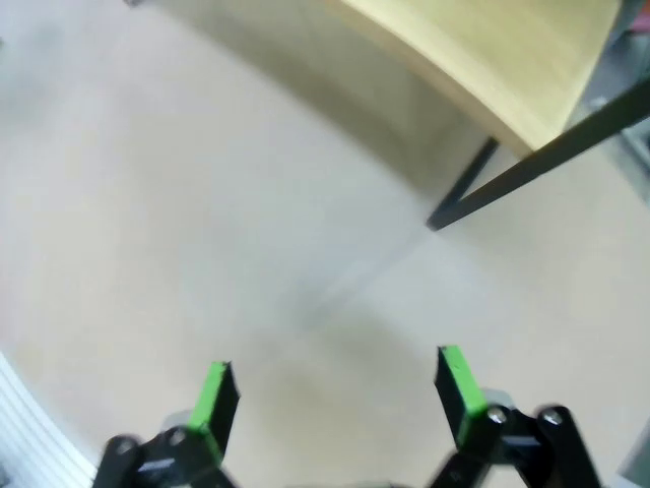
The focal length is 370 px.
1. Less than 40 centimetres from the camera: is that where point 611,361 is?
Yes
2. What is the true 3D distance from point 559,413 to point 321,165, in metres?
Straight line: 0.260 metres.
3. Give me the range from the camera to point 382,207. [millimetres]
Roughly 294 millimetres.
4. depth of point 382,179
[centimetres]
Somewhere near 29.6 centimetres.
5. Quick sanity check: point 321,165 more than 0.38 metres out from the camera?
No
